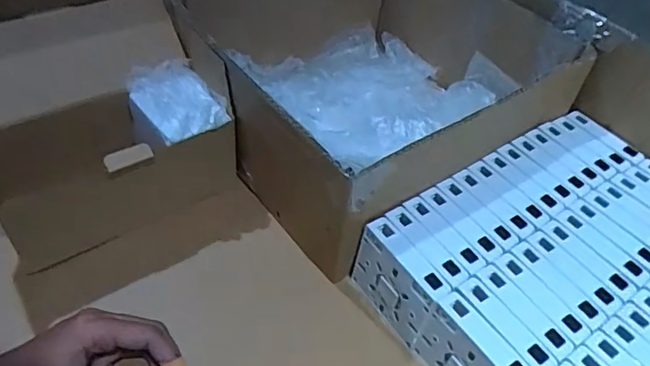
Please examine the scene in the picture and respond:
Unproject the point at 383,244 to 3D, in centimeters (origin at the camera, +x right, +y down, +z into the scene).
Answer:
(4.9, 5.1, 42.7)

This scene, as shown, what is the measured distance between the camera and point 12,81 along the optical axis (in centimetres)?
45.6

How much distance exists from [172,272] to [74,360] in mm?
127

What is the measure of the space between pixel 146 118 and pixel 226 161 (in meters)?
0.084

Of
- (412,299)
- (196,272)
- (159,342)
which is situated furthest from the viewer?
(196,272)

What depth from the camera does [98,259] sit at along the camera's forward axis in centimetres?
49.6

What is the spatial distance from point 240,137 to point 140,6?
16.2 cm

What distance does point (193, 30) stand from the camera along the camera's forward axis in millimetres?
477

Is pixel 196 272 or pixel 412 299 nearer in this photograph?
pixel 412 299

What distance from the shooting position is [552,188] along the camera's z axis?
1.585 feet

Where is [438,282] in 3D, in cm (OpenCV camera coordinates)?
(9.0, 7.8, 40.4)

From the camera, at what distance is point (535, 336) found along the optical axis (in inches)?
14.95

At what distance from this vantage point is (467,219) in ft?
1.485

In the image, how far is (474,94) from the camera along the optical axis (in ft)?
1.949

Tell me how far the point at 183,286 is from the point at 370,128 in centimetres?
26.0

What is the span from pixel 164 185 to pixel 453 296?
0.280 m

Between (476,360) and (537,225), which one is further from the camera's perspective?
(537,225)

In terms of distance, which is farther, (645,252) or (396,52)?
(396,52)

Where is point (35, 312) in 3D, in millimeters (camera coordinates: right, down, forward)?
(-268, 120, 476)

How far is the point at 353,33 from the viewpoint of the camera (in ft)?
2.363

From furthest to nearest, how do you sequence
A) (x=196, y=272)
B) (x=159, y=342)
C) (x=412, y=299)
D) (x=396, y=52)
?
(x=396, y=52) > (x=196, y=272) > (x=412, y=299) > (x=159, y=342)

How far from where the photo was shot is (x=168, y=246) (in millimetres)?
533

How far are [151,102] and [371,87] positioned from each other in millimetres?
248
